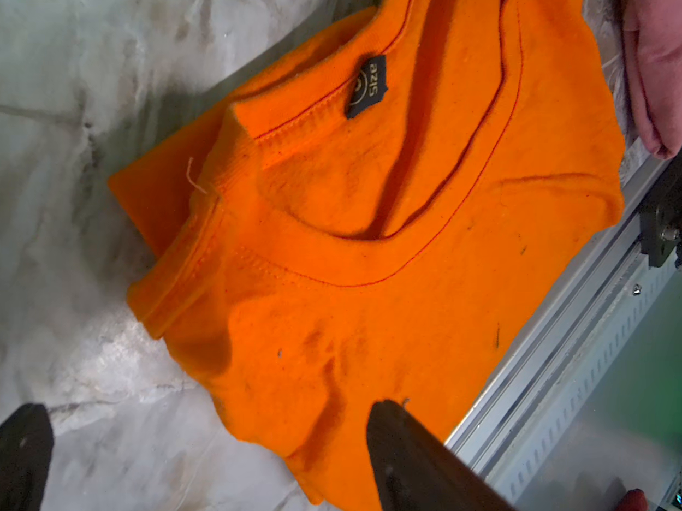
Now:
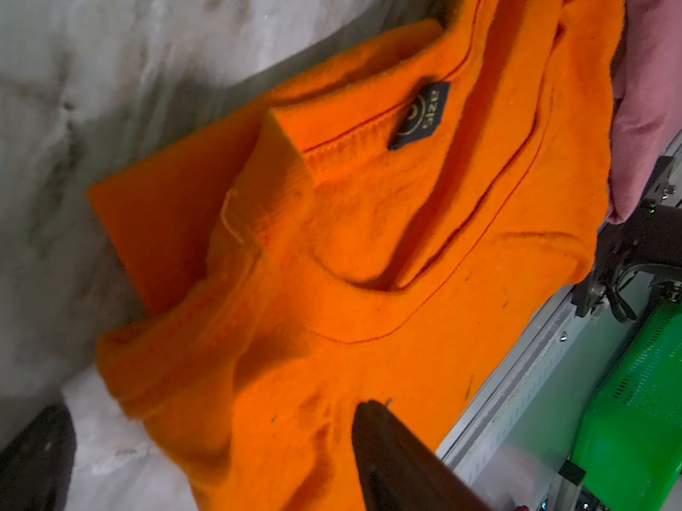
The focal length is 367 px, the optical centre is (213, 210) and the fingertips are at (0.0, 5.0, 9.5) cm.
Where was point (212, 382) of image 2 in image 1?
[205, 296]
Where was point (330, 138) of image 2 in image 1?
[290, 117]
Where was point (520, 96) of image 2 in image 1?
[474, 52]
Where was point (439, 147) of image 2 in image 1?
[395, 109]
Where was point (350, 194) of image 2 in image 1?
[320, 160]
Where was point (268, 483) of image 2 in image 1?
[283, 407]
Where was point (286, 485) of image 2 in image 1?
[301, 412]
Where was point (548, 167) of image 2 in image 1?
[537, 111]
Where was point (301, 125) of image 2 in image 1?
[261, 111]
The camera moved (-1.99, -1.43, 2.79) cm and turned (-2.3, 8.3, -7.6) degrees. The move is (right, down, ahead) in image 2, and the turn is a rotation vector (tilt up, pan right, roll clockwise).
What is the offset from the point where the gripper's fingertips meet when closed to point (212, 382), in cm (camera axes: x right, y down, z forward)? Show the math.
Match in image 1: (205, 296)
Lens distortion: small
Corrected for the turn = (205, 296) rotated by (2.3, -8.3, 7.6) degrees = (141, 276)
Shift in y = 276 - 382 = -106 px
Pixels from centre = 276 - 210 = 66 px
Depth = (focal length × move down - pixels from centre × move ahead) / shift = (367 × (-1.43) - 66 × 2.79) / (-106) = (-524.81 - 184.14) / (-106) = -708.95 / (-106) = 6.7 cm
Right of the camera ≈ 0.0 cm
Down from the camera ≈ 2.9 cm
Offset = (right, down, depth) - fingertips = (0.0, 2.9, 6.7) - (0.0, 5.0, 9.5) = (0.0, -2.1, -2.8) cm
Between the fingers? no
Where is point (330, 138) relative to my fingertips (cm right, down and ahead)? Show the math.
Match in image 1: (290, 117)
Lens distortion: small
Corrected for the turn = (290, 117) rotated by (2.3, -8.3, 7.6) degrees = (249, 111)
Shift in x = 249 - 330 = -81 px
Pixels from centre = 249 - 213 = 36 px
Depth = (focal length × move right - pixels from centre × move ahead) / shift = (367 × (-1.99) - 36 × 2.79) / (-81) = (-730.33 - 100.44) / (-81) = -830.77 / (-81) = 10.3 cm
Right of the camera = (x - centre x) × depth / focal length = (330 - 213) × 10.3 / 367 = 3.3 cm
Down from the camera = (y - centre y) × depth / focal length = (138 - 210) × 10.3 / 367 = -2.0 cm
Offset = (right, down, depth) - fingertips = (3.3, -2.0, 10.3) - (0.0, 5.0, 9.5) = (3.3, -7.0, 0.8) cm
Between the fingers? no
